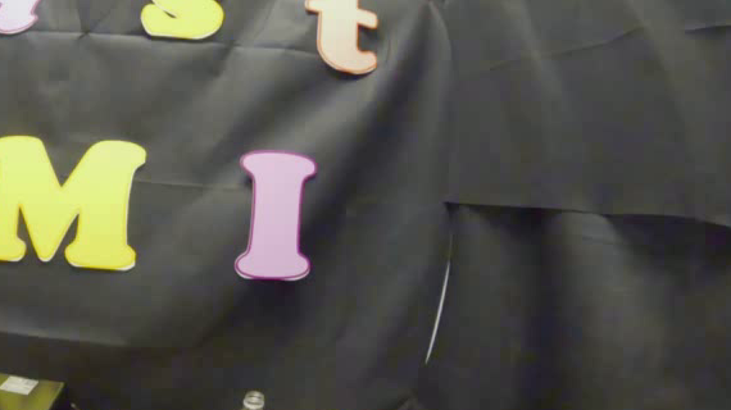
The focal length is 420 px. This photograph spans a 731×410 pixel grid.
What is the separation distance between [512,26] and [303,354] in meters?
1.010

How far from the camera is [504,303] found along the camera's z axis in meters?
0.823

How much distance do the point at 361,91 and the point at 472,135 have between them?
0.285m

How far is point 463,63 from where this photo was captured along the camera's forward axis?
40.08 inches

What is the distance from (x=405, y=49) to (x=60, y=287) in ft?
3.318

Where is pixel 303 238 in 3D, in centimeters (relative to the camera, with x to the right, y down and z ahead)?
(-12.9, 8.0, 84.7)

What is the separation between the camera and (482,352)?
0.830 m

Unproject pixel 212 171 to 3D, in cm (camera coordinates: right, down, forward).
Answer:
(-29.9, -8.1, 77.9)

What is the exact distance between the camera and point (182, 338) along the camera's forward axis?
721mm

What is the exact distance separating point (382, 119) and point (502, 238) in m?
0.396

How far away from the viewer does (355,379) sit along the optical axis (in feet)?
2.920

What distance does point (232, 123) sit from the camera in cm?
79.9

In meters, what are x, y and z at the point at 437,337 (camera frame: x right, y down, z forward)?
(0.194, 0.349, 0.955)

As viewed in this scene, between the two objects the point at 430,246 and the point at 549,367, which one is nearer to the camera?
the point at 549,367

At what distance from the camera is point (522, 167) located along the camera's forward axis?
0.832m

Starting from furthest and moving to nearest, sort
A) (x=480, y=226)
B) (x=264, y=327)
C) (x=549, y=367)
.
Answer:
(x=480, y=226), (x=264, y=327), (x=549, y=367)

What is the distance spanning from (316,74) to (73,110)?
529 millimetres

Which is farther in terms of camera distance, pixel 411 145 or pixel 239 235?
pixel 411 145

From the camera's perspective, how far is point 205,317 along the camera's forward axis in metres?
0.745

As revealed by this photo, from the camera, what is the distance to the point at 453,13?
106.4 cm

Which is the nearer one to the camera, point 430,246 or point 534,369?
point 534,369

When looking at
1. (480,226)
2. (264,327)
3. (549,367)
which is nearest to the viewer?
(549,367)

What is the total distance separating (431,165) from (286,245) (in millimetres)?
418
